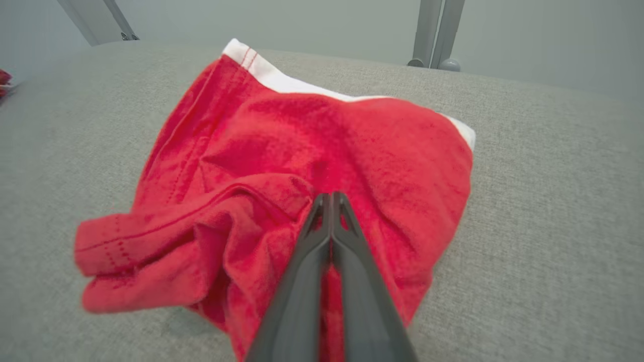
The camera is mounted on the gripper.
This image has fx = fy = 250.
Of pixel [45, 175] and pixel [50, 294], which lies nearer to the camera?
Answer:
Pixel [50, 294].
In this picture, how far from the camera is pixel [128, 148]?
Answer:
Approx. 0.201m.
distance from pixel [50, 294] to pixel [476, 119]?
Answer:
Approx. 0.301m.
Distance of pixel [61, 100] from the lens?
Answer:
Approx. 0.282m.
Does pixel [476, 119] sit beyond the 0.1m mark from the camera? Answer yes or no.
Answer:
Yes.
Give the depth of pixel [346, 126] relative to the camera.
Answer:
Approx. 0.111m.
